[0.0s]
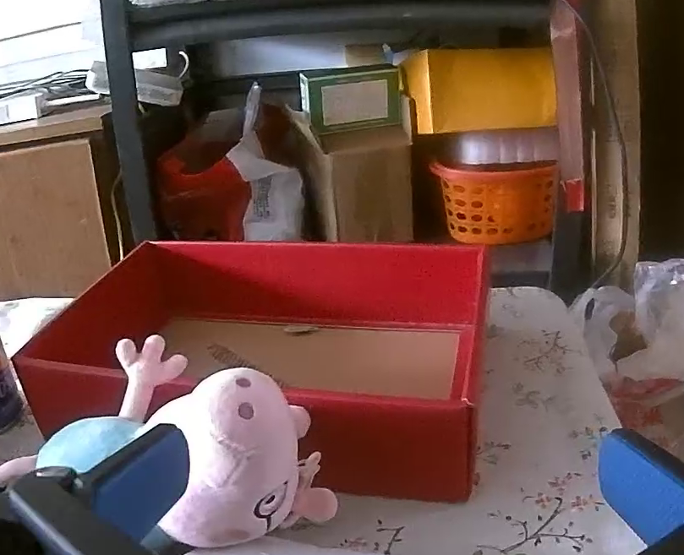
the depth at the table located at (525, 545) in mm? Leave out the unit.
288
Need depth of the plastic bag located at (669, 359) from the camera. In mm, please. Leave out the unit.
588
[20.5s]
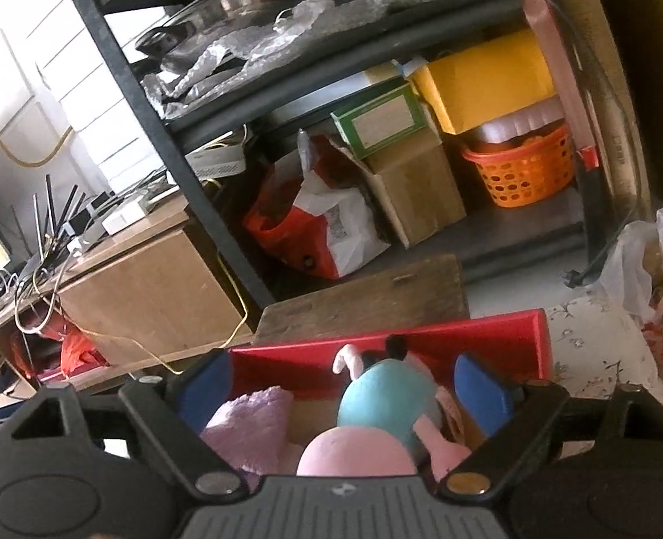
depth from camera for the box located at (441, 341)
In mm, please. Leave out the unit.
300
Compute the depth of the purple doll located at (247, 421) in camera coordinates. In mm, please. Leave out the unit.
293
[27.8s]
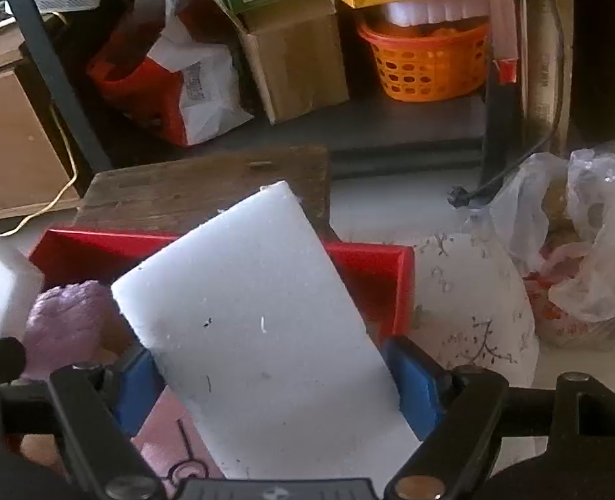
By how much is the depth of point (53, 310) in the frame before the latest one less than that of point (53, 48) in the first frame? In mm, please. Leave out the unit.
214
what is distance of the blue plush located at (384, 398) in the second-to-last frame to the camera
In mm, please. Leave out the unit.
261
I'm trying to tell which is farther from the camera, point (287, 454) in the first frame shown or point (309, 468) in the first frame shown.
point (309, 468) in the first frame shown
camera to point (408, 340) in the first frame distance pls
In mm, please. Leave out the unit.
467
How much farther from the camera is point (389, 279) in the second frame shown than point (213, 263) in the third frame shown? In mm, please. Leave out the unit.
391
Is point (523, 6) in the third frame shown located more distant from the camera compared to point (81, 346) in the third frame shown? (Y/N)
Y
